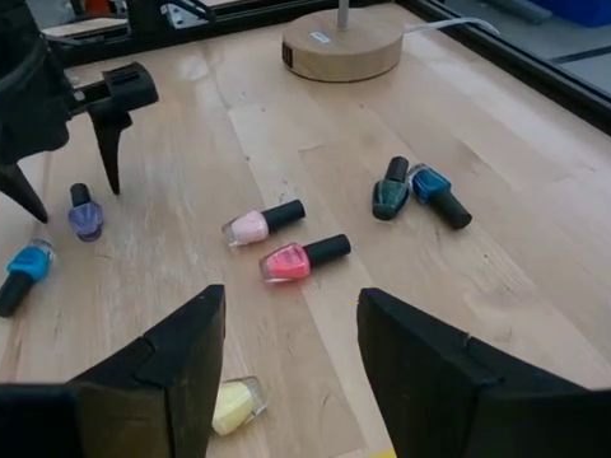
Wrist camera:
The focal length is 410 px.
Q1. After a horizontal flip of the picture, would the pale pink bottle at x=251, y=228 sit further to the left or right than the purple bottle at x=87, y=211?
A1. Left

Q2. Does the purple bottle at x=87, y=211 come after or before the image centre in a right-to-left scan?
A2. After

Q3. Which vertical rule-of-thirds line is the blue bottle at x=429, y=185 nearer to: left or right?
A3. Right

